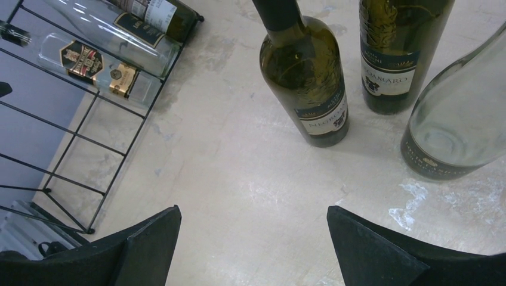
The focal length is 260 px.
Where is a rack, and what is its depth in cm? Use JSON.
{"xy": [85, 229], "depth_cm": 52.3}
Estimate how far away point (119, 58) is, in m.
0.496
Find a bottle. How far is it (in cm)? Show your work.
Pixel: (301, 68)
Edge pixels: (263, 77), (341, 66)
Span in pixels = √((341 − 263)² + (77 − 66)²) = 79 px
Actual span ≈ 7.2 cm
Distance from the camera = focal length × actual span ÷ span in pixels = 260 × 7.2 ÷ 79 = 23.7 cm
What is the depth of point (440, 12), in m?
0.208
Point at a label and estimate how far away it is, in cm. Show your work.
Pixel: (81, 59)
Edge pixels: (73, 77), (88, 45)
Span in pixels = √((88 − 73)² + (77 − 45)²) = 35 px
Actual span ≈ 6.3 cm
Distance from the camera = focal length × actual span ÷ span in pixels = 260 × 6.3 ÷ 35 = 46.8 cm
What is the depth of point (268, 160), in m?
0.422
